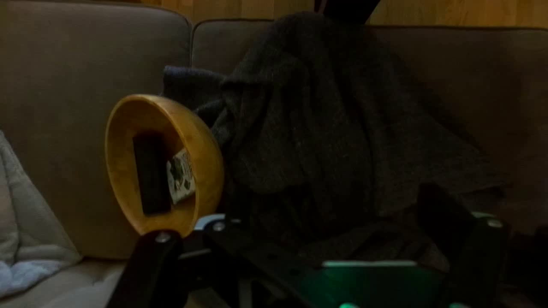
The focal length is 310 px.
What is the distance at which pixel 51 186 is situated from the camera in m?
0.714

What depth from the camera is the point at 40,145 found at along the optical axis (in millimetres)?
713

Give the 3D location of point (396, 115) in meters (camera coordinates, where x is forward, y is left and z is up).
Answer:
(0.607, -0.232, 0.078)

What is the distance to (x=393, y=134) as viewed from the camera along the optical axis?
1.976ft

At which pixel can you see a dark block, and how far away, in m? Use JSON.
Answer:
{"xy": [151, 177], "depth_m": 0.639}

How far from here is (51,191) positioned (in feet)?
2.346

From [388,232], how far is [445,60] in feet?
1.229

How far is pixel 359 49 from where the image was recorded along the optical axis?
62.6 cm

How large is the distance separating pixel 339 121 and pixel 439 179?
23.2 centimetres

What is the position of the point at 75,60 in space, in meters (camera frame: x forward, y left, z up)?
(0.706, 0.451, 0.216)

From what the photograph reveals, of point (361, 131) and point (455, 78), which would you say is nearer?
point (361, 131)

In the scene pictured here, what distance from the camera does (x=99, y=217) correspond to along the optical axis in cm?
70.9

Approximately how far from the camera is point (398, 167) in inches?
23.54

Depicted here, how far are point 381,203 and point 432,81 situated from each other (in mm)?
275

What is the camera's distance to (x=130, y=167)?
0.659 metres

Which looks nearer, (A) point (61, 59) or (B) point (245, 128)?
(B) point (245, 128)

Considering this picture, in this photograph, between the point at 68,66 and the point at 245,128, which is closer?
the point at 245,128

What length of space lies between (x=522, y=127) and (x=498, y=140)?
58 mm

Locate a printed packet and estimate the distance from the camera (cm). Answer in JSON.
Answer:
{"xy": [181, 176], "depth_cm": 63.3}
